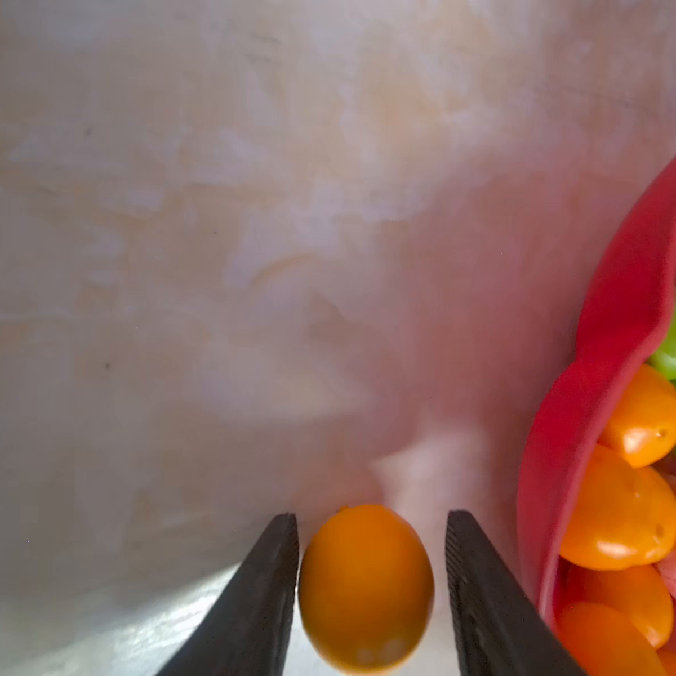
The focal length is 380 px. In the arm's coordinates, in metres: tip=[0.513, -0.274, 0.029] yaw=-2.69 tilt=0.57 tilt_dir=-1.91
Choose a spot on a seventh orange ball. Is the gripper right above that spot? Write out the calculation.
Seventh orange ball: pixel (367, 588)
Where the gripper would land: (365, 541)
Error right in the picture ≈ -0.006 m
Error up in the picture ≈ -0.001 m
Picture right, in the arm's axes = (cos(yaw), sin(yaw)) = (cos(-2.69), sin(-2.69)) = (-0.900, -0.436)
Picture up, in the arm's axes = (-sin(yaw), cos(yaw)) = (0.436, -0.900)
Move = error right × picture right + error up × picture up = -0.006 × (-0.900, -0.436) + (-0.001) × (0.436, -0.900) = (0.005, 0.004) m
Goal = tip + move = (0.513, -0.274) + (0.005, 0.004) = (0.518, -0.270) m
Length of the move = √(0.005² + 0.004²) = 0.006 m
Lined up (within 0.02 m)? 0.006 < 0.02, so yes
